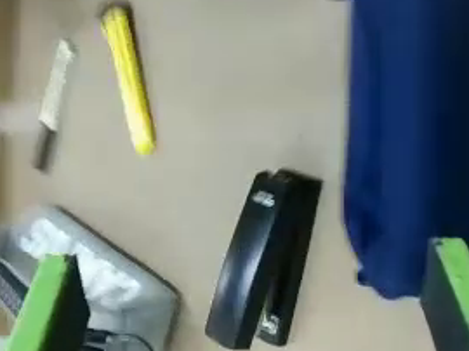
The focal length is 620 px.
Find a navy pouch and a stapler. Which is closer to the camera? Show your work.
Navy pouch: pixel (431, 70), depth ≈ 26.5 cm
Stapler: pixel (264, 256), depth ≈ 37.3 cm
Depths: 26.5 < 37.3
Closer: navy pouch
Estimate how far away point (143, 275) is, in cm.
49.4
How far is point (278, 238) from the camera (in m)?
0.38
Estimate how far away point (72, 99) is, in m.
0.60
